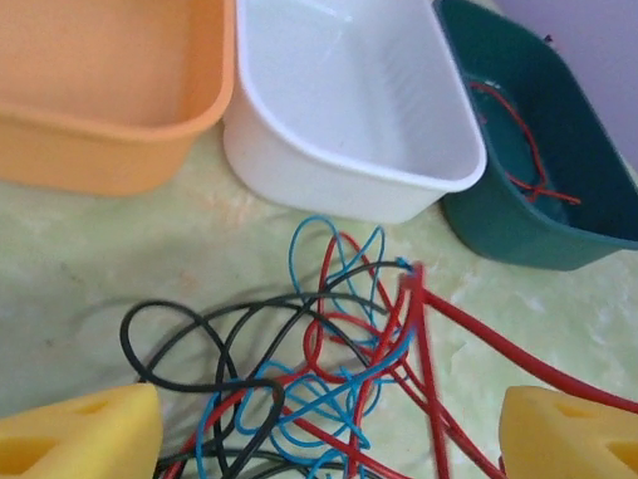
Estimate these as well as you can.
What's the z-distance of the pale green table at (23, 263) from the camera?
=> ~21cm
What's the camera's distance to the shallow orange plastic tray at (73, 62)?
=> ~28cm
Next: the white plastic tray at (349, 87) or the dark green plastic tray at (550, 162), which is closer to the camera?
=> the white plastic tray
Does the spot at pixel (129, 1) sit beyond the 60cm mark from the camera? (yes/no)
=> no
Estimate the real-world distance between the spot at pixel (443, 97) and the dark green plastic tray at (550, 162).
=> ~17cm
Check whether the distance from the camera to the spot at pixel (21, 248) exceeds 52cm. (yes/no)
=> no
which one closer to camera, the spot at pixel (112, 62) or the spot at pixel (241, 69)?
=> the spot at pixel (241, 69)
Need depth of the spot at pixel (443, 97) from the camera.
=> ~34cm
